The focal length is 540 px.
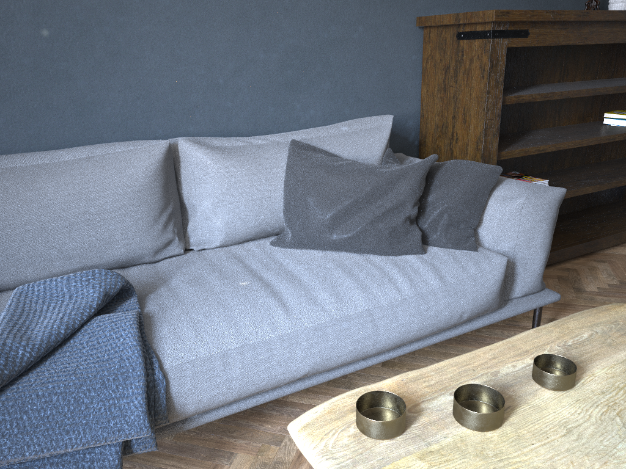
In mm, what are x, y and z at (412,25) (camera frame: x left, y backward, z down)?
(-439, -2382, -958)

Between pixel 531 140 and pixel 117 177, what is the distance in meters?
1.91

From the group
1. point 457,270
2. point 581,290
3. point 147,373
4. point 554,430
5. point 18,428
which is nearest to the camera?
point 554,430

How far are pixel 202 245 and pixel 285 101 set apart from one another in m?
0.73

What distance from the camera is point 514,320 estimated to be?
2179 mm

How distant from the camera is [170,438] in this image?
62.0 inches

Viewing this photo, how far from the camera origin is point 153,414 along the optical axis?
1.19m

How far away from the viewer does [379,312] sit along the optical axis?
5.00 ft

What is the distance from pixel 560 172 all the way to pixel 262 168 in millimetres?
1937

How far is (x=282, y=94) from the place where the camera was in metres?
2.18

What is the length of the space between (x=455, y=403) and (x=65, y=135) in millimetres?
1614

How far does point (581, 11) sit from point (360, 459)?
2175mm

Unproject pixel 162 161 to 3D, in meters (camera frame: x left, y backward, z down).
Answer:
(0.47, -1.71, -0.26)

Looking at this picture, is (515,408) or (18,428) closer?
(515,408)

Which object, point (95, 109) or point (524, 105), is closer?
point (95, 109)

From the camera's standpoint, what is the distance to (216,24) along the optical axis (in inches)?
78.0

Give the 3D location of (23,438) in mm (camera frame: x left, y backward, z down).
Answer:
(570, -1068, 386)

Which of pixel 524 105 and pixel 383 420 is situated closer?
pixel 383 420

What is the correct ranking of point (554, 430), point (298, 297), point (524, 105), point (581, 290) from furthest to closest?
1. point (524, 105)
2. point (581, 290)
3. point (298, 297)
4. point (554, 430)

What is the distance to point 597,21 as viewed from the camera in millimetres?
2323

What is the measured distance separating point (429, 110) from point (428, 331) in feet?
4.07

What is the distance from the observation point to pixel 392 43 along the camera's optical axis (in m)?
2.36

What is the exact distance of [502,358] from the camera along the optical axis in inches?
36.6
